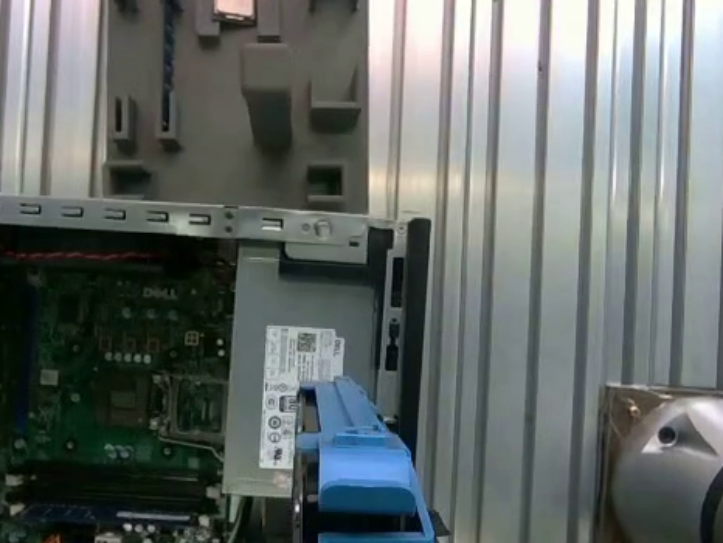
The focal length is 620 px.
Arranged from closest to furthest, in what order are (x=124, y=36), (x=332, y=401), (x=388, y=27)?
1. (x=332, y=401)
2. (x=124, y=36)
3. (x=388, y=27)

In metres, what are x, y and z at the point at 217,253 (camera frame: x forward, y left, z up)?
(0.400, 0.095, 0.012)

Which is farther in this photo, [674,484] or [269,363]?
[674,484]

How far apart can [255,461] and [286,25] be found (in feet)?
1.133

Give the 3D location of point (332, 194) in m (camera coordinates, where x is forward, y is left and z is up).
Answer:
(0.474, 0.023, 0.058)

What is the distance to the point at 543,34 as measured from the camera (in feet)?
1.742

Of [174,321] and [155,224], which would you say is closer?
[155,224]

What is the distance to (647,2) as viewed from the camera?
542 millimetres

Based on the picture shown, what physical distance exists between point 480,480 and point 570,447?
0.078 metres

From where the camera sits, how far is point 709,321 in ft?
1.735

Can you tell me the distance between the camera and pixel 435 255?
50.9 centimetres

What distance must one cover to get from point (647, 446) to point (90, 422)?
1.402ft

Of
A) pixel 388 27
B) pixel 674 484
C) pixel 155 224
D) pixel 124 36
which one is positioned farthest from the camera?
pixel 388 27

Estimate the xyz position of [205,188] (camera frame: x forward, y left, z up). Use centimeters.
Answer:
(48.4, 12.4, 6.6)

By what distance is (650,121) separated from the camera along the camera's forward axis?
0.535 m

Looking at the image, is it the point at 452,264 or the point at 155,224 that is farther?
the point at 452,264

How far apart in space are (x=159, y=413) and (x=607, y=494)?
1.187ft

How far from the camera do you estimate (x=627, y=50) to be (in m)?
0.537

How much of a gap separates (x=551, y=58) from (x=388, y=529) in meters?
0.493

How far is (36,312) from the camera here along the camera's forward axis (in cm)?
45.1

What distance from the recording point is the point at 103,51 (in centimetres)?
48.8

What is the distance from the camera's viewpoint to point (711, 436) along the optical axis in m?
0.455

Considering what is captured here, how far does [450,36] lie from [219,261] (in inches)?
10.49
